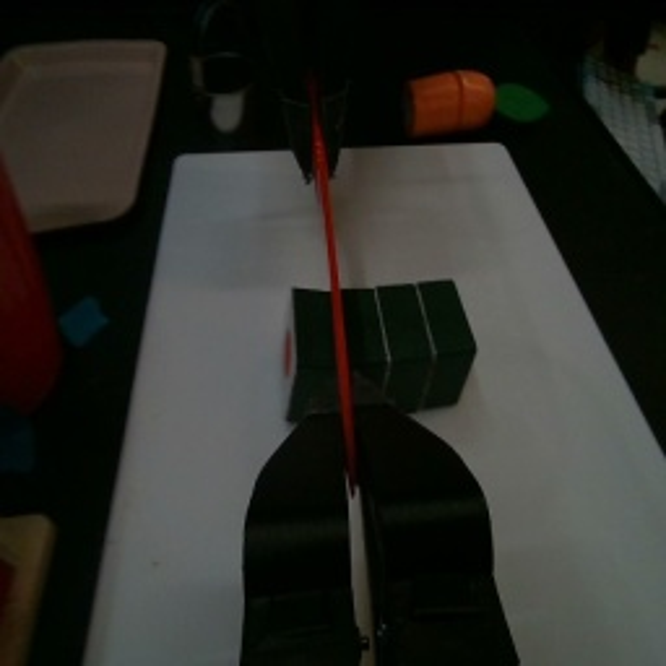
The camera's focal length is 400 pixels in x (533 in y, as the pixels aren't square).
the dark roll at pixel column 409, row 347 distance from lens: 189 millimetres
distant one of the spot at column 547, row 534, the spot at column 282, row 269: the spot at column 282, row 269
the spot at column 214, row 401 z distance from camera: 222 millimetres
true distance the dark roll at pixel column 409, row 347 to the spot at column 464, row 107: 245 millimetres
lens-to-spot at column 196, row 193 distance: 318 millimetres
